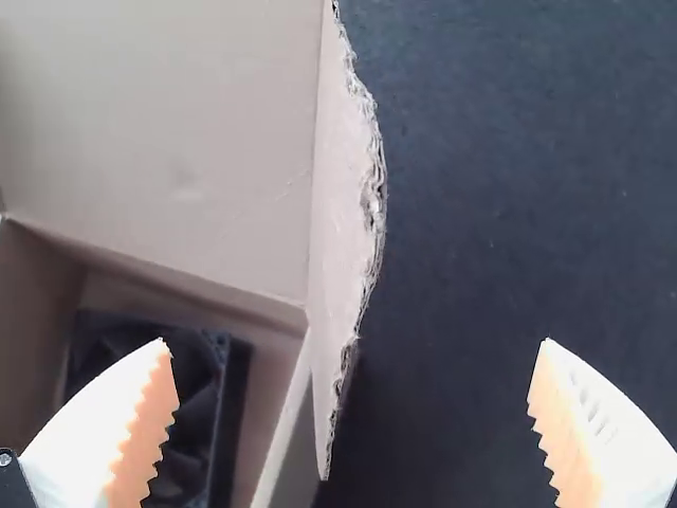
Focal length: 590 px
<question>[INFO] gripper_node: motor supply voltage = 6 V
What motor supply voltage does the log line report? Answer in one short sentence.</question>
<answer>The log reports a motor supply voltage of 6 V.</answer>
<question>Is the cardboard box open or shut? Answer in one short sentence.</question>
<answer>The cardboard box is open.</answer>
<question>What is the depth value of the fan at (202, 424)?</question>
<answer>25.8 cm.</answer>
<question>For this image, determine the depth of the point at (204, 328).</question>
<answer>29.5 cm.</answer>
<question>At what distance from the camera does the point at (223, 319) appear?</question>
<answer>29.5 cm.</answer>
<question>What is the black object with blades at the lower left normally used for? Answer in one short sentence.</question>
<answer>It is a fan, normally used to move air and cool things.</answer>
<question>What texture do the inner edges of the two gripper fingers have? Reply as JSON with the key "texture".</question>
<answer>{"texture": "serrated"}</answer>
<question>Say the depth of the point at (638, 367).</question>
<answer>25.9 cm.</answer>
